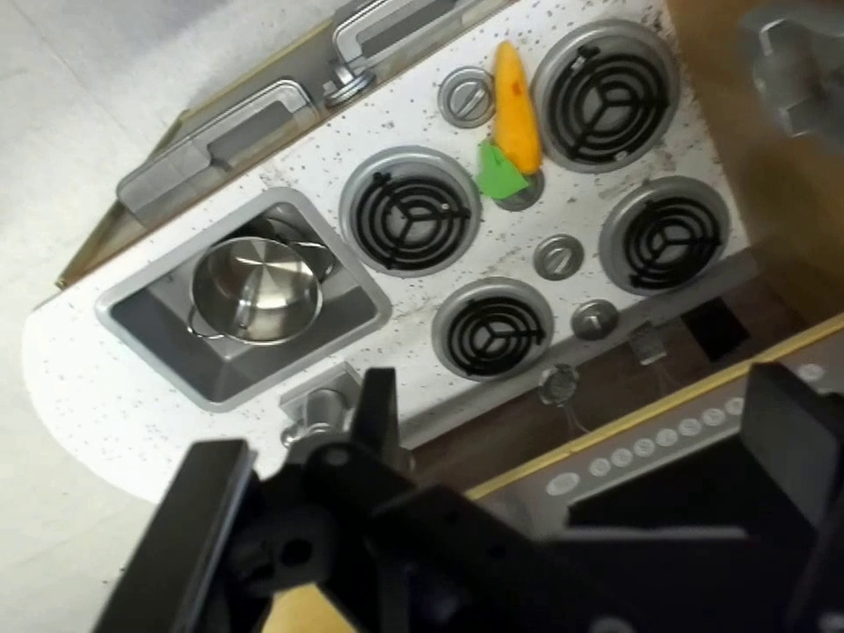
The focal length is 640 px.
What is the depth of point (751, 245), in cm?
63.6
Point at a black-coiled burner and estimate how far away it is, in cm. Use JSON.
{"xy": [672, 238], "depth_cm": 62.8}
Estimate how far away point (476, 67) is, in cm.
54.7
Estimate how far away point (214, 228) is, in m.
0.598
